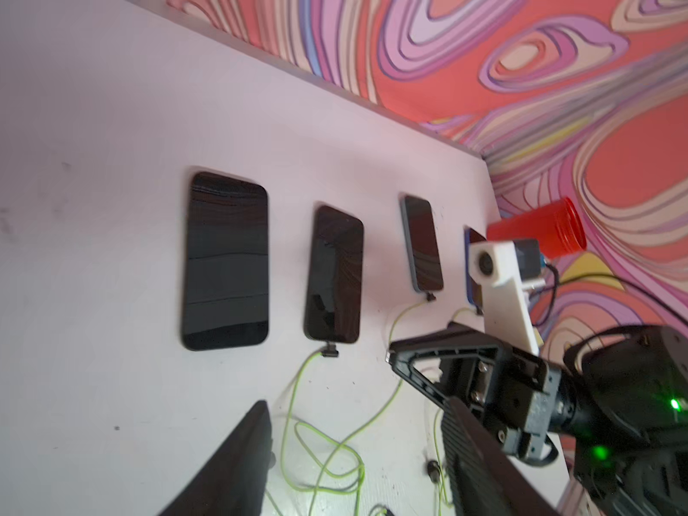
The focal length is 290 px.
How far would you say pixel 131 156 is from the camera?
0.797ft

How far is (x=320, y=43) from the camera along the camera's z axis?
392 mm

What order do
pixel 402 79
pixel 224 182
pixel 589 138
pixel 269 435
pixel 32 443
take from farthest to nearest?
pixel 589 138 → pixel 402 79 → pixel 224 182 → pixel 32 443 → pixel 269 435

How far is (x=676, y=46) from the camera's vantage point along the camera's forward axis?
1.627 feet

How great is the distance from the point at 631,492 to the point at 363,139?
0.449m

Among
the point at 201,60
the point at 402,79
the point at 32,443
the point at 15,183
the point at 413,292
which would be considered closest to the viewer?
the point at 32,443

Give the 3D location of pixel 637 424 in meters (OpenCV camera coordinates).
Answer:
(0.218, 0.116, 0.206)

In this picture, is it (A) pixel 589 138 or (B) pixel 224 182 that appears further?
(A) pixel 589 138

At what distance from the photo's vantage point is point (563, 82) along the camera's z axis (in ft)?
1.796

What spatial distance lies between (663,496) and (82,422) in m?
0.412

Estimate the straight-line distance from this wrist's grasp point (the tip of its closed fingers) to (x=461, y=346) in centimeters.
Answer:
14.1

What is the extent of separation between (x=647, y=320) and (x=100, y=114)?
878mm

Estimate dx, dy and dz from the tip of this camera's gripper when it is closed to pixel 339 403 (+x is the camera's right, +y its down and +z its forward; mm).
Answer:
(-8, 94, 210)

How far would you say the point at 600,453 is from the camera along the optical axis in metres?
0.234

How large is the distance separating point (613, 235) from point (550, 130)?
0.262m

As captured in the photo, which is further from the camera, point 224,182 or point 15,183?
point 224,182

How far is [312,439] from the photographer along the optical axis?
0.919 feet

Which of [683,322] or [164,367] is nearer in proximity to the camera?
[164,367]

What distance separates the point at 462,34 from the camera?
1.365 feet

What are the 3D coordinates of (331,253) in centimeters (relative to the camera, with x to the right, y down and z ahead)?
(-1.4, -0.5, 34.0)

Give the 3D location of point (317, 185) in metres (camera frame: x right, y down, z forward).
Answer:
(-0.031, -0.084, 0.359)

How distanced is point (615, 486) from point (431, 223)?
0.352 metres

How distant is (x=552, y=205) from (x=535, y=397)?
48.4cm

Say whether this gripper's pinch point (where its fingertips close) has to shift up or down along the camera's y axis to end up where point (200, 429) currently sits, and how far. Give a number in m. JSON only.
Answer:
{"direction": "down", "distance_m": 0.074}

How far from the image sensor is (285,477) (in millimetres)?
258

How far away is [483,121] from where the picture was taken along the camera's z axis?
621 mm

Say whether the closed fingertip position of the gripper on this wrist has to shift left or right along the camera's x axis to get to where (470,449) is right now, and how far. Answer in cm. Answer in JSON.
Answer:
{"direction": "right", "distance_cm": 2.7}
